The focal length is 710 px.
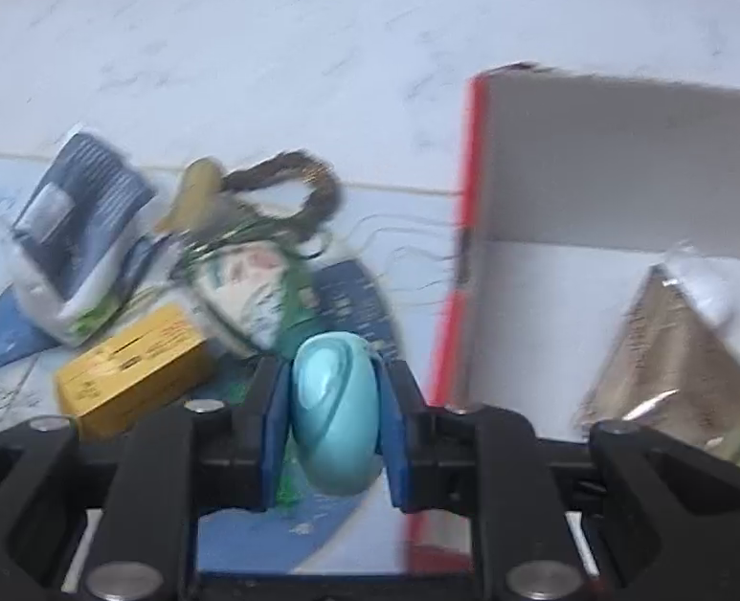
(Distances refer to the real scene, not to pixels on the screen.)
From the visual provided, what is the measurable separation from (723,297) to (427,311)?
0.14 meters

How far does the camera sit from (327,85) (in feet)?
1.48

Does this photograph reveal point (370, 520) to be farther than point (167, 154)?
No

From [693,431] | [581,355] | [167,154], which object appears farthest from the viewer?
[167,154]

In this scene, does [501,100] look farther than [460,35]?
No

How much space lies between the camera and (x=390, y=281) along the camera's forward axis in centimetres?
34.9

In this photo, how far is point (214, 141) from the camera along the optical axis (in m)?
0.43

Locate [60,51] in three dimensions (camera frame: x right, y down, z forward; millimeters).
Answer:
(-246, -193, 502)

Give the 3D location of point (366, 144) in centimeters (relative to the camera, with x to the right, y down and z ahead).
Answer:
(-0.2, -9.3, 41.7)

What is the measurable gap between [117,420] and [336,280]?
4.86 inches

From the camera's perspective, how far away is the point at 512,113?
301mm

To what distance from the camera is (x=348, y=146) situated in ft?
1.37

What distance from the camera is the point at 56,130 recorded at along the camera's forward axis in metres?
0.45

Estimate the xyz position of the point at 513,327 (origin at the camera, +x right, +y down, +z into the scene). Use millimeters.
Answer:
(67, 13, 330)

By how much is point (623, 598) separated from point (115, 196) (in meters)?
0.32

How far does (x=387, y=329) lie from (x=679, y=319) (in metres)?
0.13

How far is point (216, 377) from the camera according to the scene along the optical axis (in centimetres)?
31.0

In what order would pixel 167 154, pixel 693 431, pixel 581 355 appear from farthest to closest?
pixel 167 154 → pixel 581 355 → pixel 693 431

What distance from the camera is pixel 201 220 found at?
0.34m

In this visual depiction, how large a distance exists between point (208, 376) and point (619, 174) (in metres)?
0.21

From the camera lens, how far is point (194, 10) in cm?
51.9

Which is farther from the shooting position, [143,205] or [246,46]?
[246,46]

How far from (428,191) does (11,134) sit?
0.29 metres
